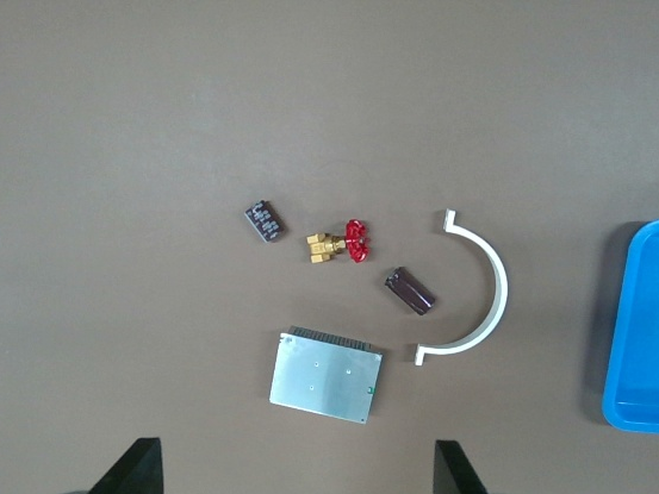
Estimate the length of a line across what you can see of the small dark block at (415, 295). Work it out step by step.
Physical span ≈ 6.4 cm
Edges: (391, 274), (429, 308)
Span in pixels = √((429 - 391)² + (308 - 274)²) = 51 px
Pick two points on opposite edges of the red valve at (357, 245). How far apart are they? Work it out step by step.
Physical span ≈ 5.1 cm
Edges: (354, 219), (359, 261)
Span in pixels = √((359 - 354)² + (261 - 219)²) = 42 px
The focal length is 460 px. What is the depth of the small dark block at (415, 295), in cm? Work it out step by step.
Depth = focal length · physical span / span in pixels = 460 · 6.4 / 51 = 57.7 cm
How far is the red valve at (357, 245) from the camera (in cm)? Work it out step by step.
Depth = focal length · physical span / span in pixels = 460 · 5.1 / 42 = 55.9 cm
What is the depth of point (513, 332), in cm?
59.0
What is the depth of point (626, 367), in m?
0.581
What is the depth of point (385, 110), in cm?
55.1
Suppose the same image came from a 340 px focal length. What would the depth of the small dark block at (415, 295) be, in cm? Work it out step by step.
Depth = focal length · physical span / span in pixels = 340 · 6.4 / 51 = 42.7 cm
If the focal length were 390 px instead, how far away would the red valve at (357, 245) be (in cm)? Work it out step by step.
Depth = focal length · physical span / span in pixels = 390 · 5.1 / 42 = 47.4 cm
